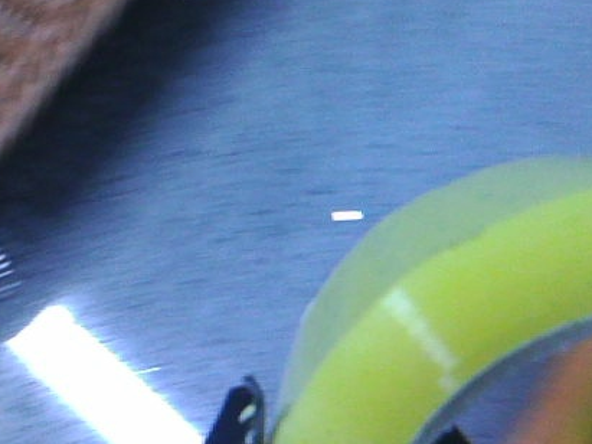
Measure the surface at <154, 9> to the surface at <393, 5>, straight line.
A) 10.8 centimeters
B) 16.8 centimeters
A)
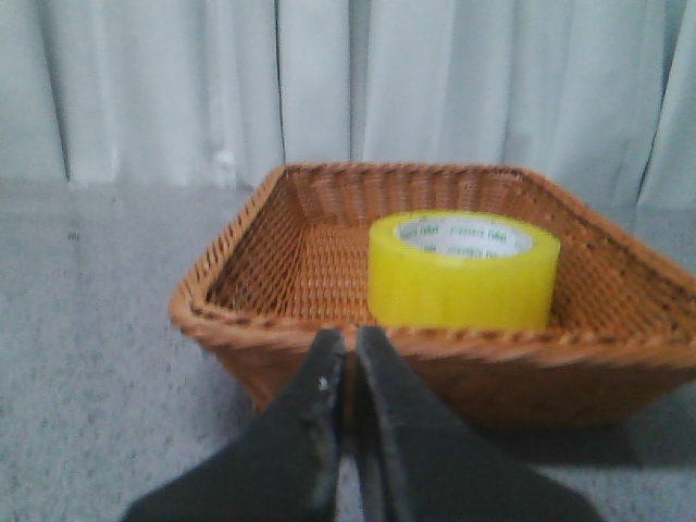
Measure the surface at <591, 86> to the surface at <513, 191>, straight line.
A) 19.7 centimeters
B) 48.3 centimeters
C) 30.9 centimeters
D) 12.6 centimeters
A)
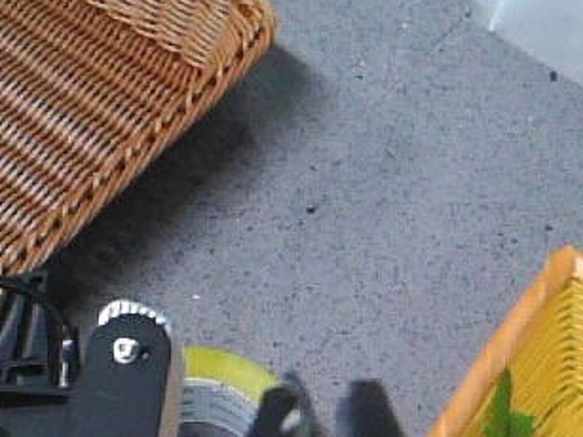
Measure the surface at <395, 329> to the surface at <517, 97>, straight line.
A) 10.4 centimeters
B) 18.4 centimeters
B)
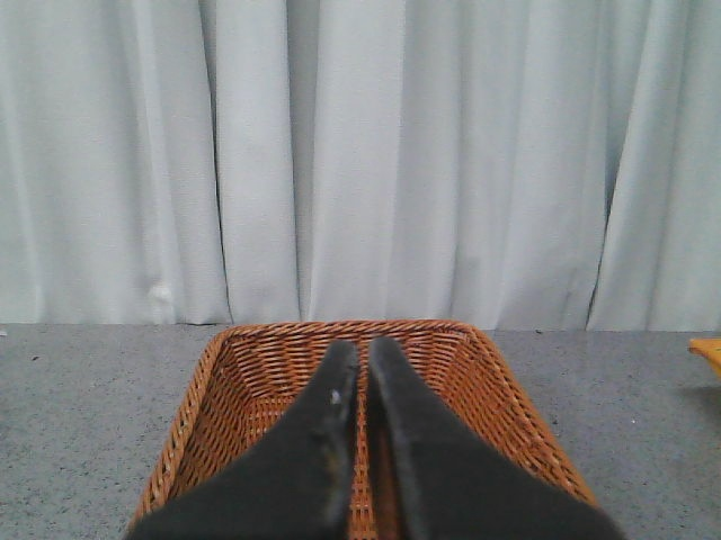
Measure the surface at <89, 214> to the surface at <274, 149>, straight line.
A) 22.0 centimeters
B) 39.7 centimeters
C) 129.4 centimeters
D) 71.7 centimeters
A)
